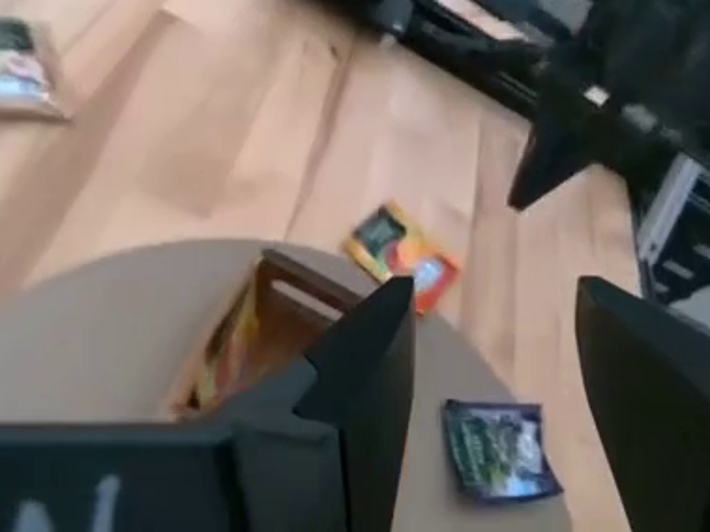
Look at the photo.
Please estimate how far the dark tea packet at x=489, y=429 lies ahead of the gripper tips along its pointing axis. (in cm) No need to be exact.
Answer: About 21 cm along the axis.
